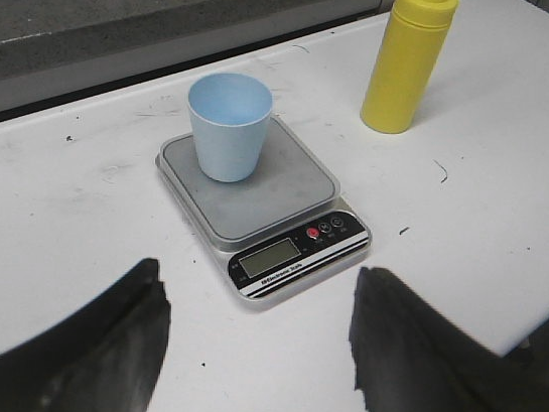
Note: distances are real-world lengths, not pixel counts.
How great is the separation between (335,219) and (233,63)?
12.17 inches

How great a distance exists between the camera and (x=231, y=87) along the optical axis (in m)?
0.454

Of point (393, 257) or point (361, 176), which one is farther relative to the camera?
point (361, 176)

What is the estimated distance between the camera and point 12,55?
1.654ft

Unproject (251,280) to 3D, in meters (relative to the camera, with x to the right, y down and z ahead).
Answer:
(-0.020, 0.064, 0.426)

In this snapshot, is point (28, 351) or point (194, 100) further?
point (194, 100)

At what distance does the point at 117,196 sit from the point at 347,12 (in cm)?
48.4

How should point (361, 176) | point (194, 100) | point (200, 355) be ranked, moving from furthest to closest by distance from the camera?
point (361, 176)
point (194, 100)
point (200, 355)

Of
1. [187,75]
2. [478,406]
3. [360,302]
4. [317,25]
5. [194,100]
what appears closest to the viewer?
[478,406]

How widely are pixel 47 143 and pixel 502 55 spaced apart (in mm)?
657

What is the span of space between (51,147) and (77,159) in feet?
0.111

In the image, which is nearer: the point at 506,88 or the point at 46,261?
the point at 46,261

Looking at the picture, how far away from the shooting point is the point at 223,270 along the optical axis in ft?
1.421

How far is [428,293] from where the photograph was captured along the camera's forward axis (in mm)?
460

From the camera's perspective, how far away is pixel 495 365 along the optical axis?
7.8cm

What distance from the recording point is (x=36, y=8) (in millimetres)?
536

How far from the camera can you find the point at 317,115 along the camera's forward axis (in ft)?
2.026

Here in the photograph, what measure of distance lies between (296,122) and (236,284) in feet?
0.839

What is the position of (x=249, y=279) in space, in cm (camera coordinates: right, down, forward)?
(-2.2, 6.3, 42.7)

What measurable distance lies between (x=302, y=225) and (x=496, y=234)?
20.8 centimetres

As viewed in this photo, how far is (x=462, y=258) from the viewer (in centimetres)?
49.1

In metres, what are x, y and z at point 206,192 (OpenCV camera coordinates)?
(-0.065, -0.012, 0.464)

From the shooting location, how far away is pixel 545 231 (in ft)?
1.728
